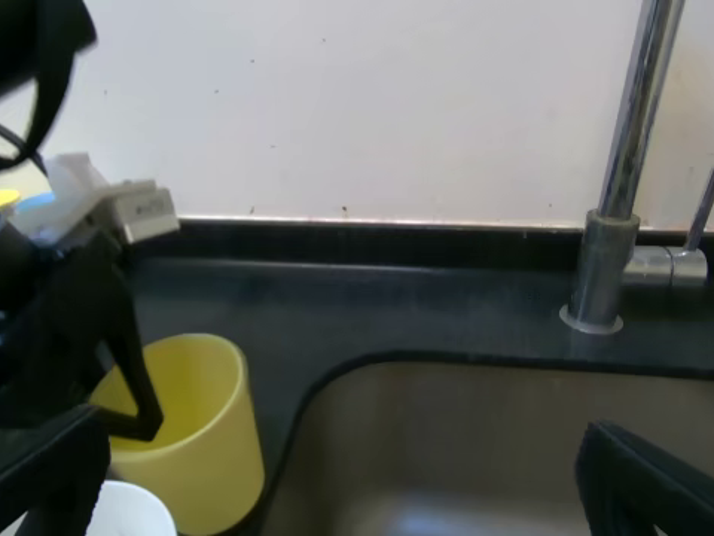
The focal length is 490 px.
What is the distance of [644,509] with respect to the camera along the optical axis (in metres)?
0.079

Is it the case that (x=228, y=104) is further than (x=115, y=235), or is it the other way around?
(x=228, y=104)

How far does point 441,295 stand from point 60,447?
39.5cm

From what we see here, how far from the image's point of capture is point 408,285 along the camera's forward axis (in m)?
0.476

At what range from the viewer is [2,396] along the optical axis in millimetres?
165

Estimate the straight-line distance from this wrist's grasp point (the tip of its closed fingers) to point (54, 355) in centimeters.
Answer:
14.1

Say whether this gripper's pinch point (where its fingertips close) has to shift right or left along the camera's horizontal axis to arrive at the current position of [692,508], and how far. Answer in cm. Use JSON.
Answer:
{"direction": "right", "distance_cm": 4.9}

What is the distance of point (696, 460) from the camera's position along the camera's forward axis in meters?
0.295

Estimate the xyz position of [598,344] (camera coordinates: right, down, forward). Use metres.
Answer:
(0.188, 0.060, 0.381)

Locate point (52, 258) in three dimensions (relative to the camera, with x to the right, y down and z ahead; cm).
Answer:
(-12.2, -0.4, 19.1)

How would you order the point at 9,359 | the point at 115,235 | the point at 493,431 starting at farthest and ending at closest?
the point at 493,431, the point at 115,235, the point at 9,359

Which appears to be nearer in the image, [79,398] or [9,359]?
[9,359]

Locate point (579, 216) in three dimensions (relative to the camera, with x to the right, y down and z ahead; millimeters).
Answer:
(218, -50, 480)

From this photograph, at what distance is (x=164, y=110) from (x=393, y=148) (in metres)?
0.233

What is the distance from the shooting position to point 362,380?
36.2 cm

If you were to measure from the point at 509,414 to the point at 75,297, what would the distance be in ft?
0.890

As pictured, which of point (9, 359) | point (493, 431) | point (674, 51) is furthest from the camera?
point (674, 51)

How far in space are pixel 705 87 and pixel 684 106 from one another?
20mm

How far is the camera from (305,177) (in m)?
0.498

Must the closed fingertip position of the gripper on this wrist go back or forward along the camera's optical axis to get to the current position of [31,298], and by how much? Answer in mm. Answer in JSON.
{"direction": "forward", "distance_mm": 87}

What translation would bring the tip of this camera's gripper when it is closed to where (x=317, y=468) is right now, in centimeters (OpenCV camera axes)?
(-2.2, 8.7, 19.9)

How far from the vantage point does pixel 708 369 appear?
0.352 metres

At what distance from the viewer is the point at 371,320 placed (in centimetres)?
42.4

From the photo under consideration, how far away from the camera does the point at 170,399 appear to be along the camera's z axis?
0.858ft

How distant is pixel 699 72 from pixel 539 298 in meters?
0.234

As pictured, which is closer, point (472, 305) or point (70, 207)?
point (70, 207)

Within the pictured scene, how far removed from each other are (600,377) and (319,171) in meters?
0.311
